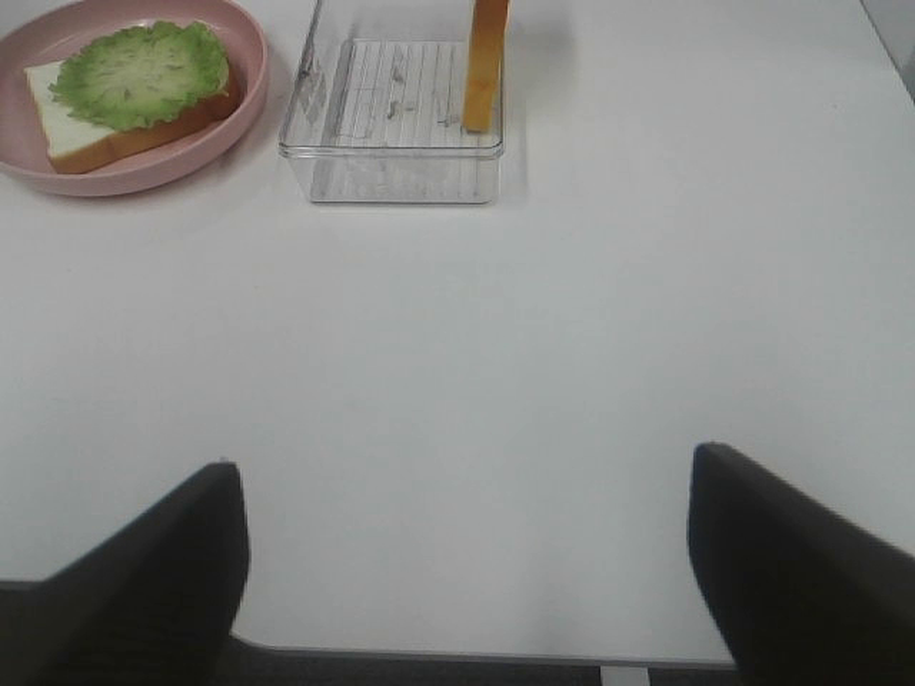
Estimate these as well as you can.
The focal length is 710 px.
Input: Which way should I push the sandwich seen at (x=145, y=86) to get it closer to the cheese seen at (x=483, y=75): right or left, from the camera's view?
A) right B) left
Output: A
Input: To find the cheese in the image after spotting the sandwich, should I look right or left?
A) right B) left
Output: A
